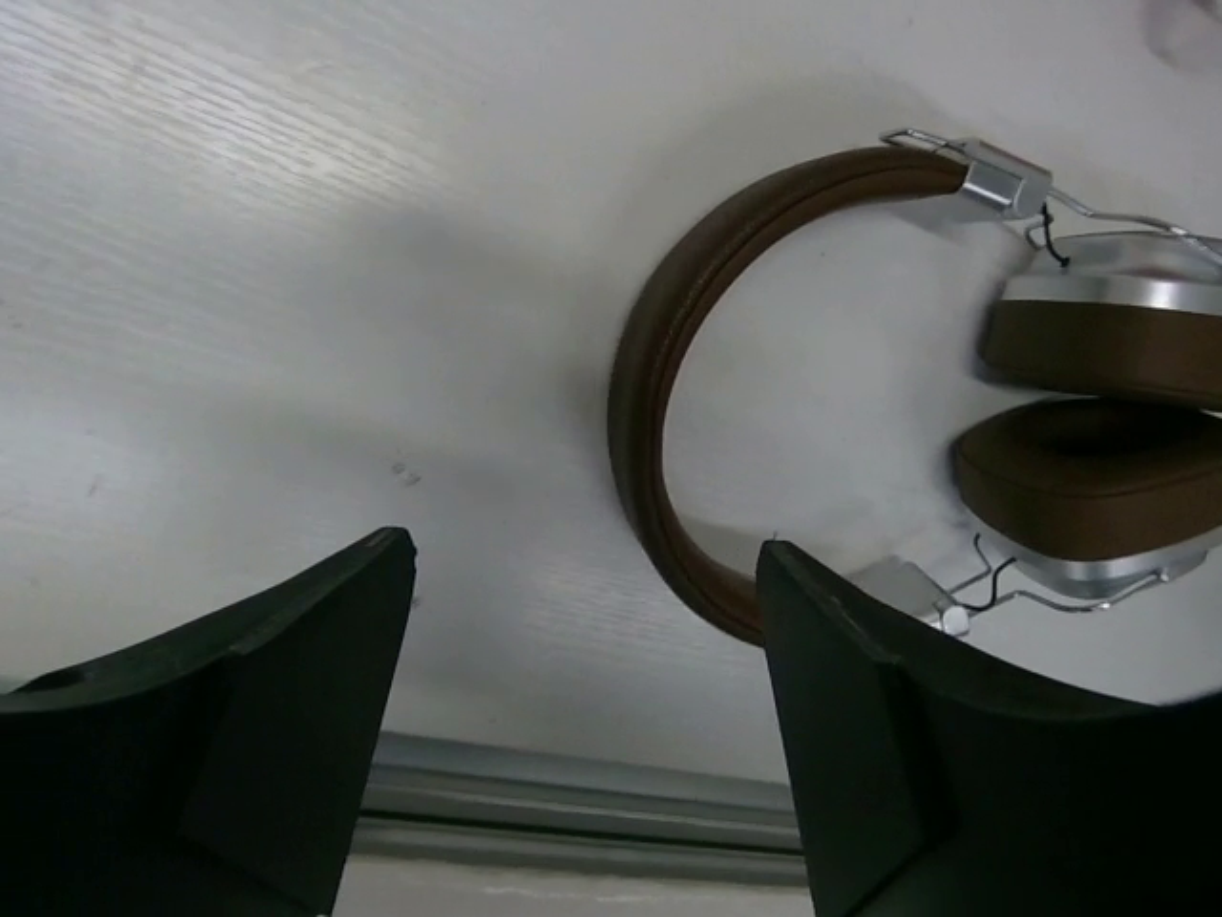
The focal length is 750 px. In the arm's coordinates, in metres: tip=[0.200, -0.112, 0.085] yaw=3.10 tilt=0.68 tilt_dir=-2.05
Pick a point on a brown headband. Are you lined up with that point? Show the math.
Brown headband: pixel (791, 199)
Spot straight below the gripper: (505, 452)
Error right in the image ≈ 0.071 m
Error up in the image ≈ 0.070 m
Image right, in the arm's axes = (cos(yaw), sin(yaw)) = (cos(3.10), sin(3.10)) = (-0.999, 0.042)
Image up, in the arm's axes = (-sin(yaw), cos(yaw)) = (-0.042, -0.999)
Move = error right × image right + error up × image up = 0.071 × (-0.999, 0.042) + 0.070 × (-0.042, -0.999) = (-0.074, -0.067) m
New position = tip + move = (0.200, -0.112) + (-0.074, -0.067) = (0.126, -0.179) m
Length of the move = √((-0.074)² + (-0.067)²) = 0.100 m
Lined up (within 0.02 m)? 0.100 ≥ 0.02, so no
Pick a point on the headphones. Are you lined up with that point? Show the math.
Headphones: pixel (1093, 486)
Spot straight below the gripper: (505, 452)
Error right in the image ≈ 0.157 m
Error up in the image ≈ -0.007 m
Image right, in the arm's axes = (cos(yaw), sin(yaw)) = (cos(3.10), sin(3.10)) = (-0.999, 0.042)
Image up, in the arm's axes = (-sin(yaw), cos(yaw)) = (-0.042, -0.999)
Move = error right × image right + error up × image up = 0.157 × (-0.999, 0.042) + (-0.007) × (-0.042, -0.999) = (-0.157, 0.014) m
New position = tip + move = (0.200, -0.112) + (-0.157, 0.014) = (0.043, -0.098) m
Length of the move = √((-0.157)² + 0.014²) = 0.158 m
Lined up (within 0.02 m)? 0.158 ≥ 0.02, so no
